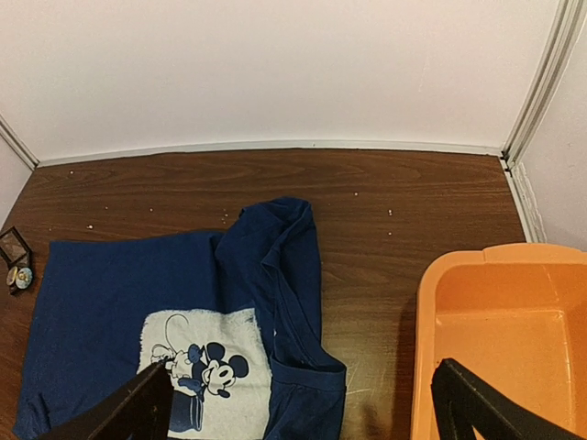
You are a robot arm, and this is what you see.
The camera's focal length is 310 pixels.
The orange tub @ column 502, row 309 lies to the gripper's right.
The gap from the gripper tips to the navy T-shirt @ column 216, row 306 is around 30.1 cm.
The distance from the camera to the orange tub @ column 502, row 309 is 32.5 cm.
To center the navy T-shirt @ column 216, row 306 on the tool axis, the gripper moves 10.4 cm to the left and 16.3 cm down.
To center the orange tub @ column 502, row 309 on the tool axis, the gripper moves 25.7 cm to the right and 15.1 cm down.
